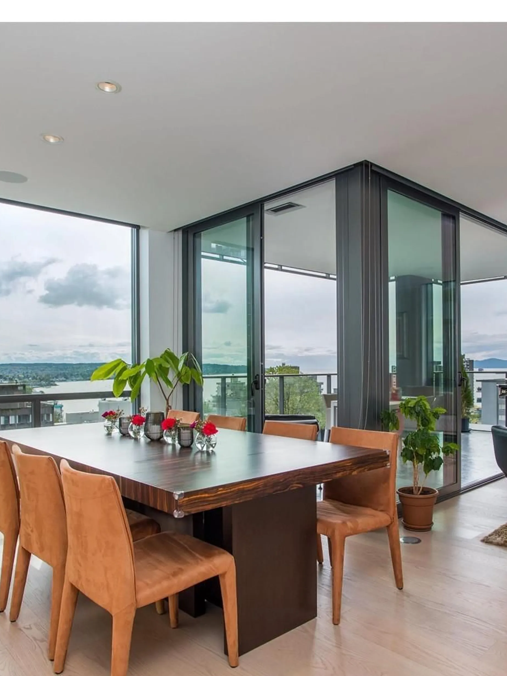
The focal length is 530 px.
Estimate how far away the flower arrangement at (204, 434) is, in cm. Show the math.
Endpoints: (209, 419), (209, 453)
Actual span ~ 17.8 cm
Apparent span = 453 - 419 = 34 px
Distance = focal length * actual span / apparent span = 530 * 17.8 / 34 = 277.5 cm
